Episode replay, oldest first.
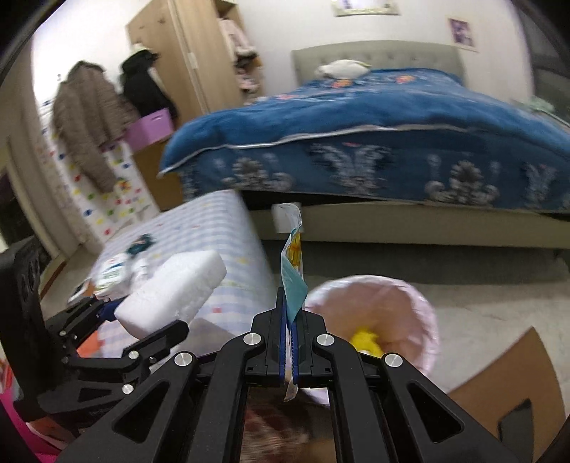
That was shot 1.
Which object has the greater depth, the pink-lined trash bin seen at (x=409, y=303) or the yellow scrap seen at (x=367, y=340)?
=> yellow scrap
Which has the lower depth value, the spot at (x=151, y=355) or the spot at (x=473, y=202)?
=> spot at (x=151, y=355)
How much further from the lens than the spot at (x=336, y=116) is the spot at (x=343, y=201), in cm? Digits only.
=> 16.9
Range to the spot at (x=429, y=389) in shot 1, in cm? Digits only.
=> 4.6
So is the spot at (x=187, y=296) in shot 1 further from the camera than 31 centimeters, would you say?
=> No.
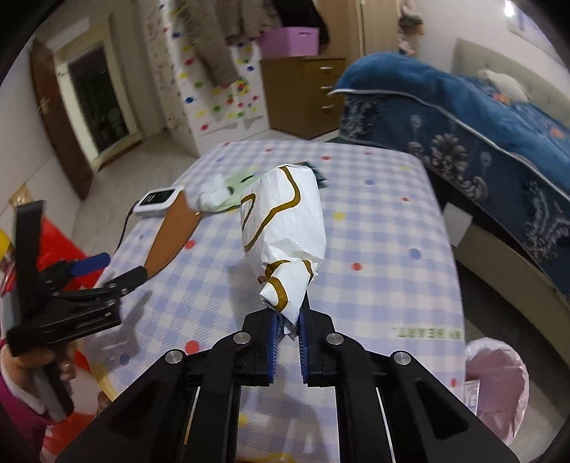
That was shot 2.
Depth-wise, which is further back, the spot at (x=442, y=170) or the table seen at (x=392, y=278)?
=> spot at (x=442, y=170)
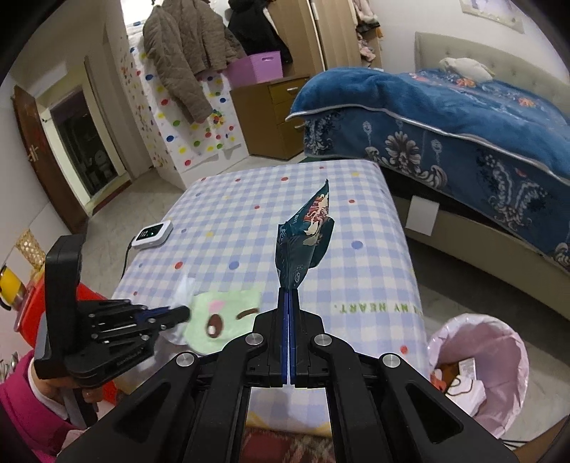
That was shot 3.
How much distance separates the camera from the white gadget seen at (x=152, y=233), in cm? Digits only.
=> 36.5
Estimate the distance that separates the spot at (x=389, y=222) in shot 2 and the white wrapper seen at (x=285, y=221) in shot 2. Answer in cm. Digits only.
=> 17.5
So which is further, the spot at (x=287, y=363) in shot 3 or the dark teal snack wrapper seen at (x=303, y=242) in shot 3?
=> dark teal snack wrapper seen at (x=303, y=242) in shot 3
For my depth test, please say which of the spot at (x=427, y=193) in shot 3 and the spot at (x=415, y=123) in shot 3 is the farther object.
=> spot at (x=427, y=193) in shot 3
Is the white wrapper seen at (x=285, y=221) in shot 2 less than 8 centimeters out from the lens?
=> No.
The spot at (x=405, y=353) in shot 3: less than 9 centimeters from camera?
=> No.
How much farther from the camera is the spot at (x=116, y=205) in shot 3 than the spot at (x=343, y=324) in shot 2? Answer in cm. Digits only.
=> 177.7
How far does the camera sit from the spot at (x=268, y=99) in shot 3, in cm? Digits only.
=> 120.5
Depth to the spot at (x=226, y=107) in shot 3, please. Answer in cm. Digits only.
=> 141.2
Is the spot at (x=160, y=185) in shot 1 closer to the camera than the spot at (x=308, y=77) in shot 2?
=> No.
